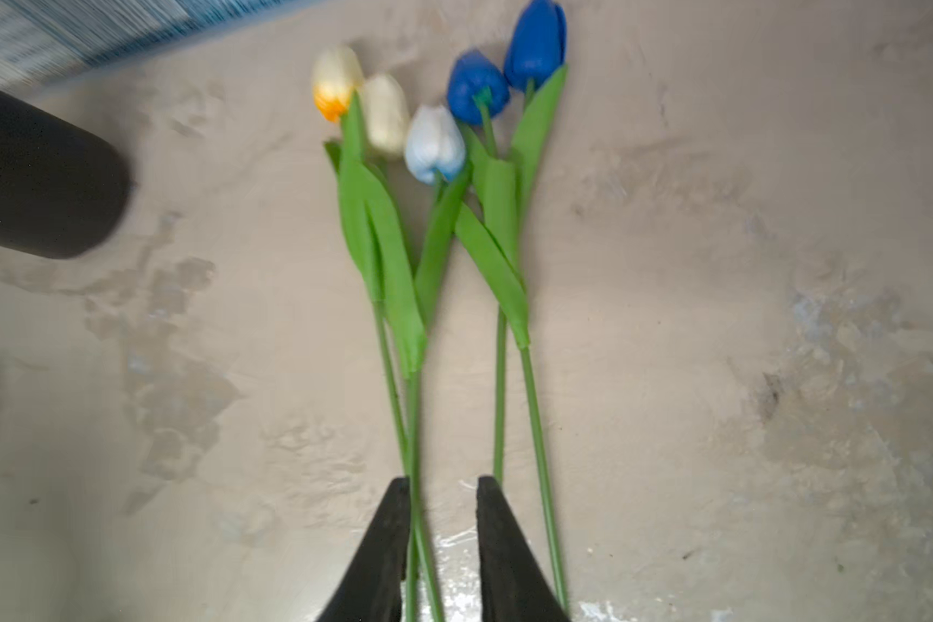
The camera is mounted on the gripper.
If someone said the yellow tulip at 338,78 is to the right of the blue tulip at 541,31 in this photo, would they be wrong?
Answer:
Yes
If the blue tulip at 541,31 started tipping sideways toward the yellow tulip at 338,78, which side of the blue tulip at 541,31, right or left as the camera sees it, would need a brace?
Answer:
Left
